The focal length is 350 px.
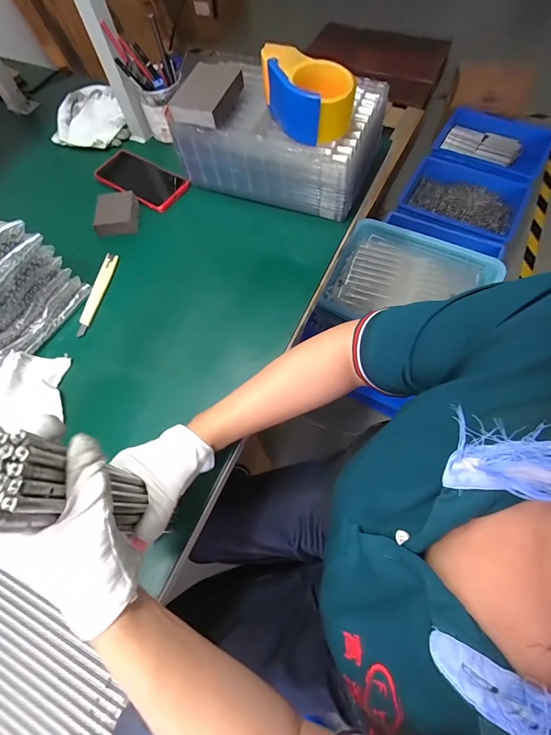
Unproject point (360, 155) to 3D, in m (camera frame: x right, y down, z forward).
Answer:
(0.119, -0.298, 0.493)

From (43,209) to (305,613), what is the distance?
0.995 metres

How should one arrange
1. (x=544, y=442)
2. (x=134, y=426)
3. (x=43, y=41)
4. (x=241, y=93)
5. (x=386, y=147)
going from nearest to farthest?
(x=544, y=442) → (x=134, y=426) → (x=241, y=93) → (x=386, y=147) → (x=43, y=41)

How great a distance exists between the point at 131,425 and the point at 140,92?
1.751ft

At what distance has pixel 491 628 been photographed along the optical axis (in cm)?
18.1

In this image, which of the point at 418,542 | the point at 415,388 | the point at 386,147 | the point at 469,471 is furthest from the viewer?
the point at 386,147

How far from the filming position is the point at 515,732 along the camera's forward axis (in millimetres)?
141

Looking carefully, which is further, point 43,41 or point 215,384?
point 43,41

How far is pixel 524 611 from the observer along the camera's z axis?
0.172 metres

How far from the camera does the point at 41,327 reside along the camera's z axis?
1.552ft

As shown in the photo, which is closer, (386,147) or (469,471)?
(469,471)

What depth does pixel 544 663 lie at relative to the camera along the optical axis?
159 mm

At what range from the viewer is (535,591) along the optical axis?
17.1 centimetres

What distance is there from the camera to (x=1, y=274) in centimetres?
40.2

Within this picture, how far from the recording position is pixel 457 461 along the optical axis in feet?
0.639

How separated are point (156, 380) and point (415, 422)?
31.9 cm

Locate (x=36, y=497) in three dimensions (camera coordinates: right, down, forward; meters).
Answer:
(-0.130, 0.071, 0.191)

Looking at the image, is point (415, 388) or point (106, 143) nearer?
point (415, 388)

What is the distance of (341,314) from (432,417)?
0.607m

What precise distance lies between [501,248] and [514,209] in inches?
12.28

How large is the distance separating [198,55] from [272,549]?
8.767ft

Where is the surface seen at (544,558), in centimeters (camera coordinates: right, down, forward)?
(13.2, 9.4, 17.2)

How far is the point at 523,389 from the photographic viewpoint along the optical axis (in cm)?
20.7
